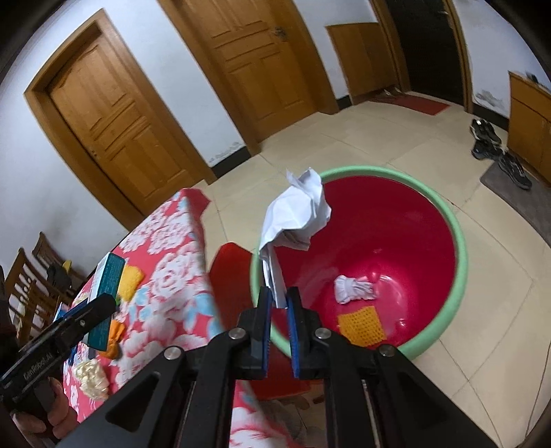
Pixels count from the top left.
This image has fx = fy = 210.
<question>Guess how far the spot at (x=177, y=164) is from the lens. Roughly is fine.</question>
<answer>Around 1.71 m.</answer>
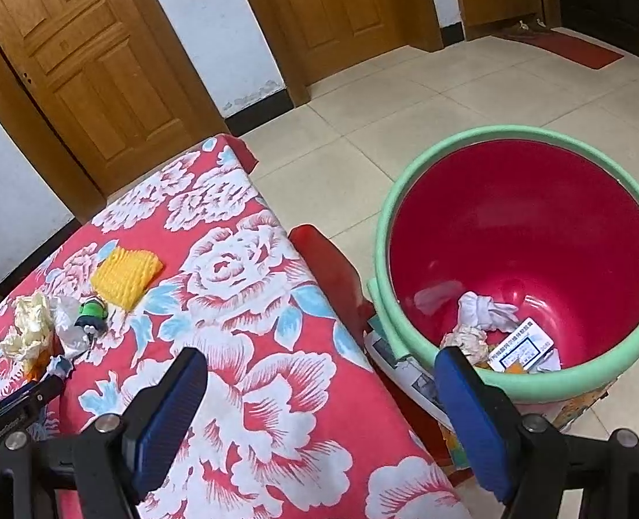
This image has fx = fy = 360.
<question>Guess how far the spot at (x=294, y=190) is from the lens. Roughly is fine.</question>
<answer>Around 1.28 m.</answer>
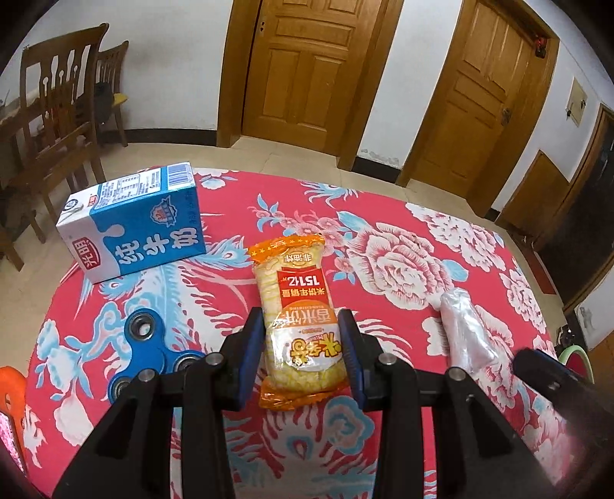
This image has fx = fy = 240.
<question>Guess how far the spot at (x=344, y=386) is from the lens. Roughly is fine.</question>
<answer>Around 0.10 m.</answer>
